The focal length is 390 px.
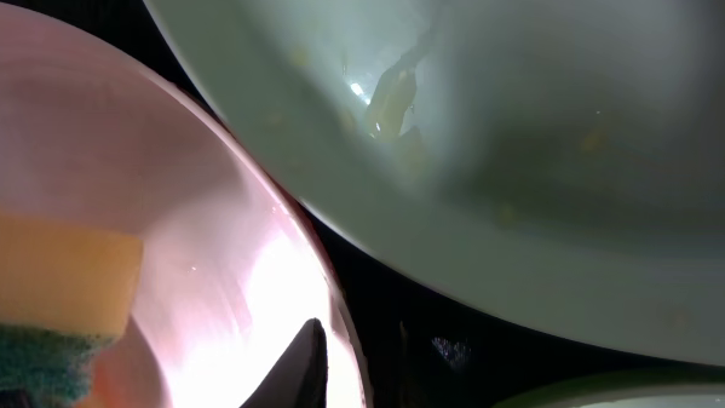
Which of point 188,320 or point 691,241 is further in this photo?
point 188,320

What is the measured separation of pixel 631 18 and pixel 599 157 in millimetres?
26

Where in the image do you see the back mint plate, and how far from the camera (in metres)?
[511,132], 0.083 metres

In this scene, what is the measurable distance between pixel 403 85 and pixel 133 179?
0.080 meters

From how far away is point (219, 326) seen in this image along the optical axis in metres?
0.117

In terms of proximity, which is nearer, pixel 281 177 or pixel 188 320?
pixel 281 177

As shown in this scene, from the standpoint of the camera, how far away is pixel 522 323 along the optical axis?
3.32 inches

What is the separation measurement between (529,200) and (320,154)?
0.153 ft

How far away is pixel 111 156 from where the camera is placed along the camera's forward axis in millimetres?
108

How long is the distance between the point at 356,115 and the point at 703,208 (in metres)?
0.073

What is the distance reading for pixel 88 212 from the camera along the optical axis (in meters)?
0.117

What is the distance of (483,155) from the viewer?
0.279 feet

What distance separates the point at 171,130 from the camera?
101mm

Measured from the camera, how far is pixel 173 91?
96mm

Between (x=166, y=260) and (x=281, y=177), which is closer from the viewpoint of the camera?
(x=281, y=177)

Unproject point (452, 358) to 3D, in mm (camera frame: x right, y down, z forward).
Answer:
(23, 40, 101)

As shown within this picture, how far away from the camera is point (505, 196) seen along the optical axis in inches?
3.41

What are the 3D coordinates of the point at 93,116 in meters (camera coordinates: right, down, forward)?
(-0.074, -0.024, 0.105)
